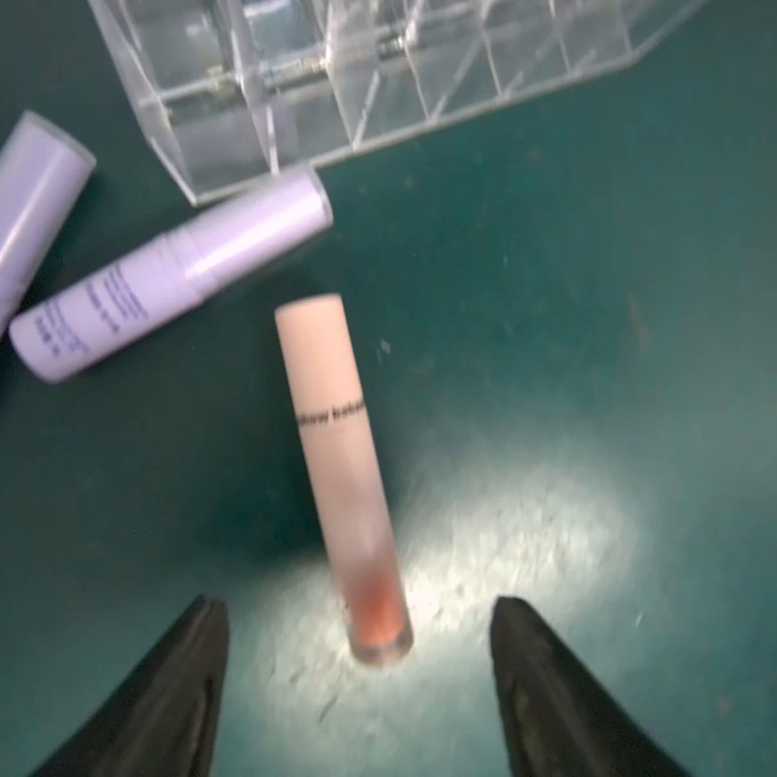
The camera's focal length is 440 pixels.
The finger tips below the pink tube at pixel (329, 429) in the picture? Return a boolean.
true

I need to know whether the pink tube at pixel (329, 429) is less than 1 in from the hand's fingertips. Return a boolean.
false

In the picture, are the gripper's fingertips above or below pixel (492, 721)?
above

